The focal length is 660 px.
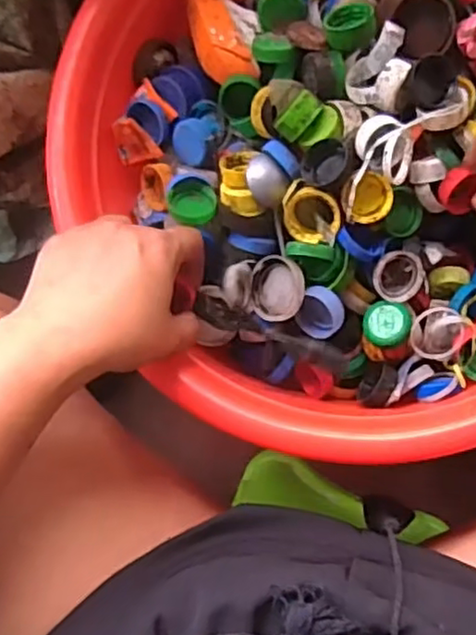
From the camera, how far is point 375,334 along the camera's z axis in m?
0.411

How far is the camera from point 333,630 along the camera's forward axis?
290mm

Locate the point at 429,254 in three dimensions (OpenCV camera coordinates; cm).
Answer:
(12.6, -4.1, 42.8)

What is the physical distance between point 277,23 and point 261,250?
0.146 m

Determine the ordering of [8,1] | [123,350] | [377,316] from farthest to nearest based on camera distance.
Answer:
[8,1], [377,316], [123,350]

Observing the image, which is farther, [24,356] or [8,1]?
[8,1]

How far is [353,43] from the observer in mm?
408

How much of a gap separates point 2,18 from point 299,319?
12.87 inches

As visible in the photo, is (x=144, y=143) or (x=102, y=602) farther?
(x=144, y=143)

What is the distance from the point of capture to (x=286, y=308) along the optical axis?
0.415 meters

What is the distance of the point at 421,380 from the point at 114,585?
0.221 meters

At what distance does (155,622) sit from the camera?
1.059 feet

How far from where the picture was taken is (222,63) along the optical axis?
432 millimetres

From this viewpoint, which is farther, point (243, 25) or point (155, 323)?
point (243, 25)

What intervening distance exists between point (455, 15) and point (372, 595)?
1.084ft

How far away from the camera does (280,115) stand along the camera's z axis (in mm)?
399

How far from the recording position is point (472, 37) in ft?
1.273

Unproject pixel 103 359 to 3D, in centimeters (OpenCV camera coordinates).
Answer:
(-6.7, 2.1, 33.6)

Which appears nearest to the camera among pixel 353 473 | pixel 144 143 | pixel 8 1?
pixel 144 143

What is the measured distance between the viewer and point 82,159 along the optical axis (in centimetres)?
43.9

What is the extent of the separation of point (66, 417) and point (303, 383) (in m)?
0.158

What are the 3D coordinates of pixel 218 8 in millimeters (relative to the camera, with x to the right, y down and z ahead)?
(-11, -200, 442)

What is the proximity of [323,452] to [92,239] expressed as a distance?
17.6 centimetres
